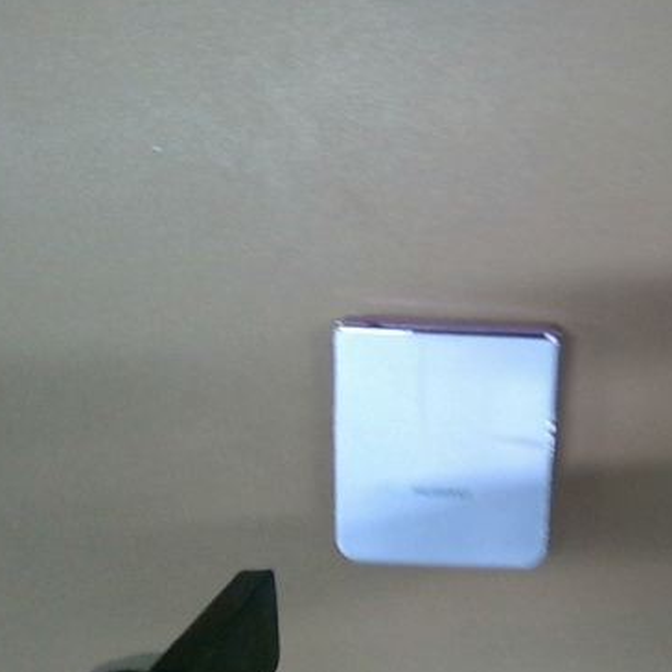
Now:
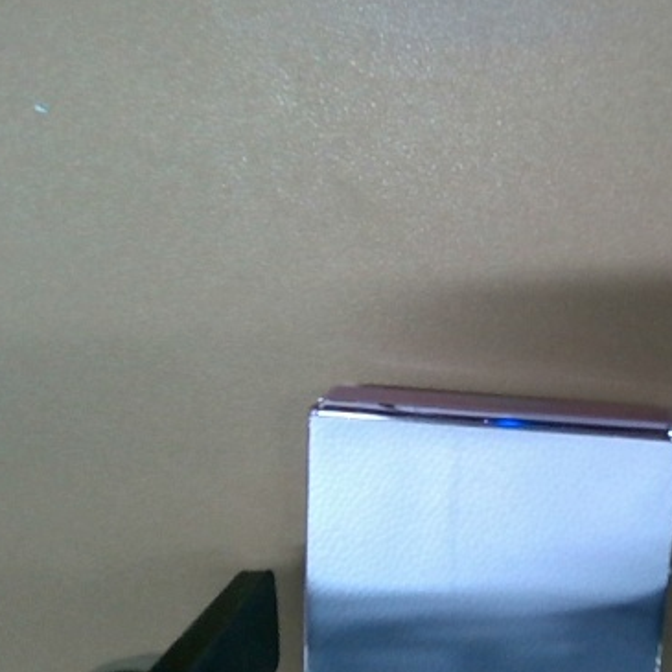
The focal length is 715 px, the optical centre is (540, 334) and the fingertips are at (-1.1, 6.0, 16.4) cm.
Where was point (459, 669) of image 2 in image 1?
[430, 485]
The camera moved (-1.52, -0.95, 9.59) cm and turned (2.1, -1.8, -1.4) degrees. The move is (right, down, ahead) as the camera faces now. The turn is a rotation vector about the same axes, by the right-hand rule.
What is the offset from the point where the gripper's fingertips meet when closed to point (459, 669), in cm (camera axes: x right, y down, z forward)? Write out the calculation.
Same point in image 1: (430, 485)
Lens distortion: small
Without the rotation = (430, 485) rotated by (-2.1, 1.8, 1.4) degrees = (448, 509)
Parallax in y = 509 − 669 = -160 px
Pixels from centre = 509 − 334 = 175 px
Depth = (focal length × move down − pixels from centre × move ahead) ÷ parallax = (715 × (-0.95) − 175 × 9.59) ÷ (-160) = (-679.25 − 1678.25) ÷ (-160) = -2357.5 ÷ (-160) = 14.7 cm
Right of the camera = (x − centre x) × depth ÷ focal length = (459 − 540) × 14.7 ÷ 715 = -1.7 cm
Down from the camera = (y − centre y) × depth ÷ focal length = (669 − 334) × 14.7 ÷ 715 = 6.9 cm
Offset = (right, down, depth) − fingertips = (-1.7, 6.9, 14.7) − (-1.1, 6.0, 16.4) = (-0.6, 0.9, -1.7) cm
Between the fingers? yes
